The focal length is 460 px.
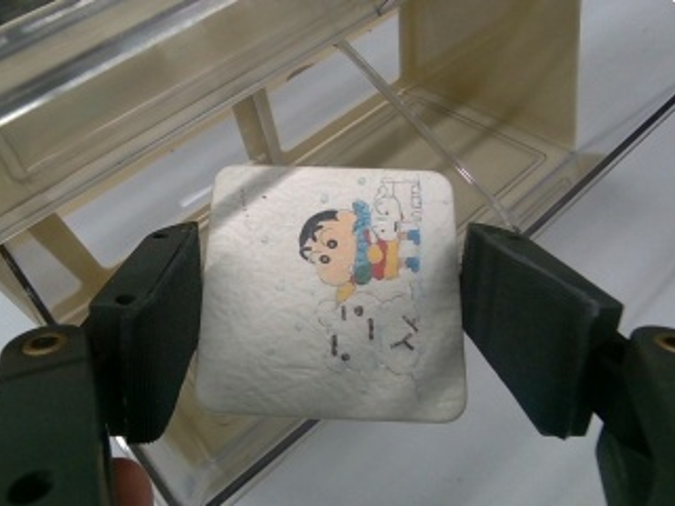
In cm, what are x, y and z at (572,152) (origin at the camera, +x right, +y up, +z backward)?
(13.7, 5.9, -27.9)

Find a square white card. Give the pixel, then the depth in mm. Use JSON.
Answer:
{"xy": [332, 289], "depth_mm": 90}

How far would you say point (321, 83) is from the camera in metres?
0.355

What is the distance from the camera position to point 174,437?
7.69 inches

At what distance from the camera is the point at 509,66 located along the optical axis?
0.880 ft

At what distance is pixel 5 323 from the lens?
0.247m

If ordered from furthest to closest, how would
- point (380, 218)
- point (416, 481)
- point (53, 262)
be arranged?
point (53, 262)
point (416, 481)
point (380, 218)

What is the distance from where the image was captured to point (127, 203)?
298 mm

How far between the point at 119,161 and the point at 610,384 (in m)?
0.124

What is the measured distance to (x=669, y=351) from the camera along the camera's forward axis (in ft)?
0.219

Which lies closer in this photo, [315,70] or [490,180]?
[490,180]

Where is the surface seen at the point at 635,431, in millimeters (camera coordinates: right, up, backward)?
(39, -24, -63)

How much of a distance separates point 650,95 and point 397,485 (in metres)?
0.288

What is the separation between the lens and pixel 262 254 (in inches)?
3.58

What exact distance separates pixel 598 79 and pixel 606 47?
1.62 inches

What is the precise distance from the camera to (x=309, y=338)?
8.7cm

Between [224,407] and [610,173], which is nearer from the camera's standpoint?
[224,407]

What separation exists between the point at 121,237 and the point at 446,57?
0.771 feet
